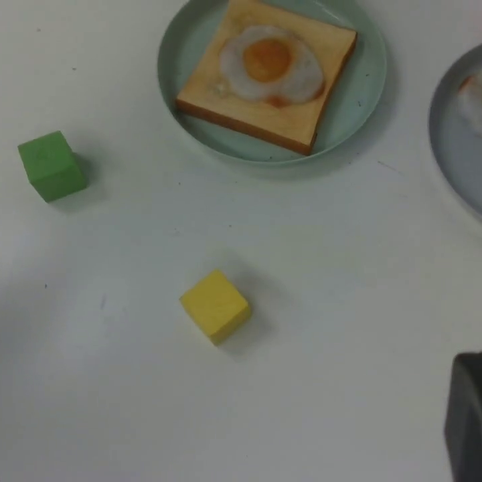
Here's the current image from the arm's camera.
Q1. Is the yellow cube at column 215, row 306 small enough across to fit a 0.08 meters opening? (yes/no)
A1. Yes.

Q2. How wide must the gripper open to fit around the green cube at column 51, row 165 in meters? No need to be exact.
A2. About 0.04 meters.

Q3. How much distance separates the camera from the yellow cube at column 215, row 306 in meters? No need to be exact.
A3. About 0.43 meters.

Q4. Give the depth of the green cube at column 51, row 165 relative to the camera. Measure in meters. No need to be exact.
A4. About 0.47 meters.

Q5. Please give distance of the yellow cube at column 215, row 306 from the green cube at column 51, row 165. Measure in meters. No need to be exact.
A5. About 0.17 meters.

